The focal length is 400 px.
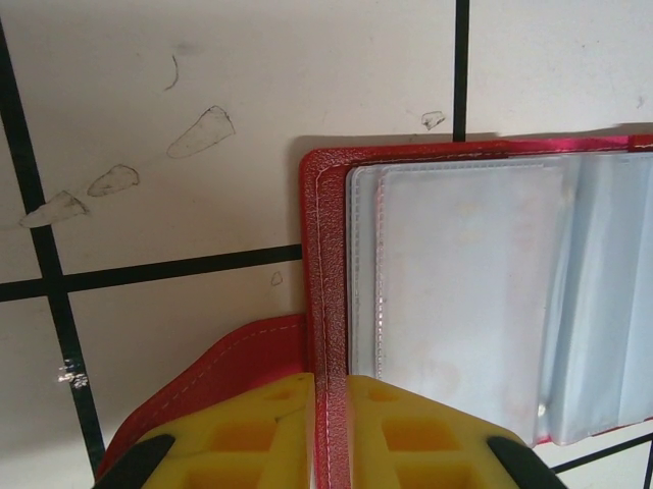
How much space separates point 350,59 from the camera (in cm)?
9.3

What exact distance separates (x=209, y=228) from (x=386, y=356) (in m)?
0.056

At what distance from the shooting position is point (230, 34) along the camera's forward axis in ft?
0.277

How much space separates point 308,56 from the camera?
9.0 centimetres

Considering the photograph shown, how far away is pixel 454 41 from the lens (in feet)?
0.327

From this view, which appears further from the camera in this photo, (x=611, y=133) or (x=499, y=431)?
(x=611, y=133)

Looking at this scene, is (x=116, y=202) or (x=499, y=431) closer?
(x=499, y=431)

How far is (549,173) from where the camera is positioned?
0.108 metres

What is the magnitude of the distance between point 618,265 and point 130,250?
139mm

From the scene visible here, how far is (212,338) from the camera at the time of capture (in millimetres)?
99

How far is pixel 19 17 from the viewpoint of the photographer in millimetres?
74

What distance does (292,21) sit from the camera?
8.8 centimetres

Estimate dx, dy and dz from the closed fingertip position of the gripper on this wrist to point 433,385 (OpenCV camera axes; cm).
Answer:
(2.9, 0.5, 2.0)

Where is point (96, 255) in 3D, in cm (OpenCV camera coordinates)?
(-4.9, 0.2, 8.7)

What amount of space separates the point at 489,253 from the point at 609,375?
0.070 metres

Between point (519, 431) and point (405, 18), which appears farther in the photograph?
point (519, 431)

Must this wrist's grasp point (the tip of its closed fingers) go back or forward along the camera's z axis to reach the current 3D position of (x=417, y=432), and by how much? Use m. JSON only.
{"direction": "back", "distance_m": 0.023}

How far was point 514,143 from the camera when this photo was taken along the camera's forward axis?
110 millimetres

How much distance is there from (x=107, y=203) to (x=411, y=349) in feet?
0.270

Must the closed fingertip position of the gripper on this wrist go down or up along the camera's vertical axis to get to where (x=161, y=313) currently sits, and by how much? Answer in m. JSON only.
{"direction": "up", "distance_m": 0.019}

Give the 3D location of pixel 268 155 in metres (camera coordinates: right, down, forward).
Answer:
(-0.013, -0.021, 0.093)

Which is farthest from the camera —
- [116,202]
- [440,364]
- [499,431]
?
[440,364]

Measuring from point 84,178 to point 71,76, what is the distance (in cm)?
2.0

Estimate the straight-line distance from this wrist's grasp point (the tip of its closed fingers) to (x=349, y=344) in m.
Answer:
0.014

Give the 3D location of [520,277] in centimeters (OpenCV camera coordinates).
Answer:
(5.6, 0.9, 11.5)

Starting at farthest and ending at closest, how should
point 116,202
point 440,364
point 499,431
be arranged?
point 440,364
point 116,202
point 499,431

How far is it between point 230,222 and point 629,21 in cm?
12.5
